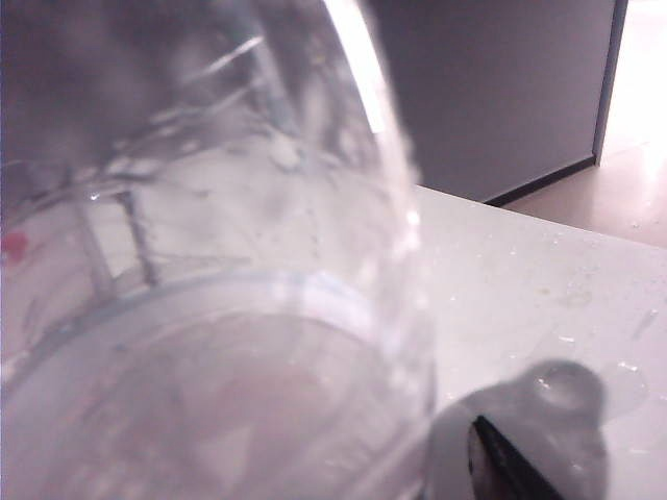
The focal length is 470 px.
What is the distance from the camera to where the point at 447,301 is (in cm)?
28.8

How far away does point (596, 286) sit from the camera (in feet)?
0.937

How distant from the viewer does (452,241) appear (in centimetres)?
34.8

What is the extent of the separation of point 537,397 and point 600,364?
0.133 ft

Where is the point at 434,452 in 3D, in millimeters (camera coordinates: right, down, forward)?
(41, 87, 204)

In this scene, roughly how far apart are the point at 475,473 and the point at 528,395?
13.8 centimetres

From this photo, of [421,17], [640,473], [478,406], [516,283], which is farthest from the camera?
[421,17]

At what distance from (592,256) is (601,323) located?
68 mm

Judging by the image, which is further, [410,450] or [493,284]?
[493,284]

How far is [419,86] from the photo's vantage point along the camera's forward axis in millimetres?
1583

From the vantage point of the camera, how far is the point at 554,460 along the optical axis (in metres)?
0.194

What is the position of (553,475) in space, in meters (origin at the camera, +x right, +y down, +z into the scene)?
(0.085, 0.090, 0.189)

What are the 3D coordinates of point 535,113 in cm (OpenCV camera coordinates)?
(79.5, -55.1, 193.5)

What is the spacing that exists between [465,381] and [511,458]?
0.150 meters

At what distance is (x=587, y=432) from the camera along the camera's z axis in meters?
0.203

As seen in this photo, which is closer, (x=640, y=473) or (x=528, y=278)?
(x=640, y=473)

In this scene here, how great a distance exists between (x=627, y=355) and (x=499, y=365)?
63 millimetres

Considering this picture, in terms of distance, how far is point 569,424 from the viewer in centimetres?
20.7

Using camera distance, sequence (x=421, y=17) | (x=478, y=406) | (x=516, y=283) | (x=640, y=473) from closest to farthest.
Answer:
(x=640, y=473) → (x=478, y=406) → (x=516, y=283) → (x=421, y=17)

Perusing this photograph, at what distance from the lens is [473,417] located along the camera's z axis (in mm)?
216

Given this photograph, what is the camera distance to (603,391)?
0.221 metres

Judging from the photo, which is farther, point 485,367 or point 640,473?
point 485,367

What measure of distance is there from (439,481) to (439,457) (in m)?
0.011
